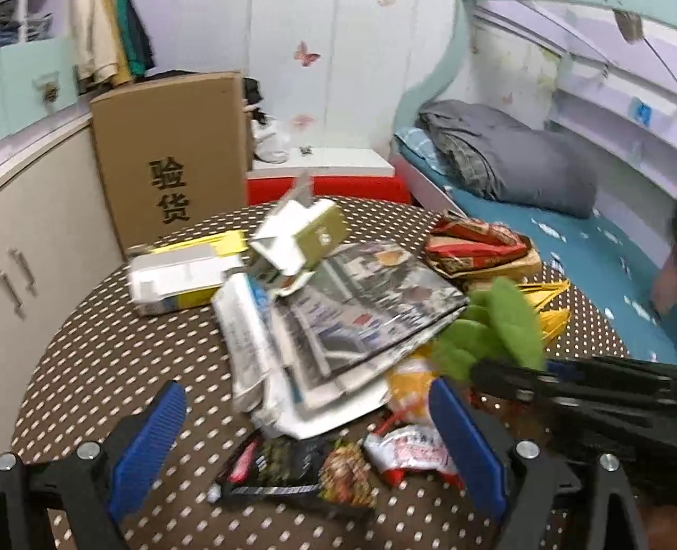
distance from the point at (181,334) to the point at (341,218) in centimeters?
About 15.2 cm
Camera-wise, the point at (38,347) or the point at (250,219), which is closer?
The point at (250,219)
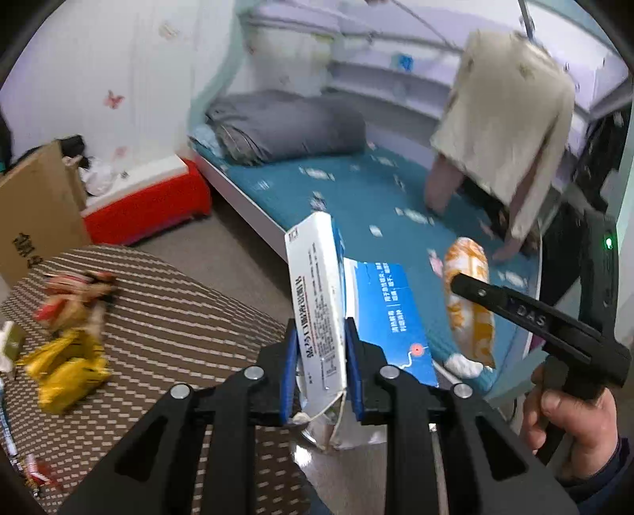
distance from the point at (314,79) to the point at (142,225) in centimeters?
About 169.2 cm
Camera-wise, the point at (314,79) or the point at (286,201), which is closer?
The point at (286,201)
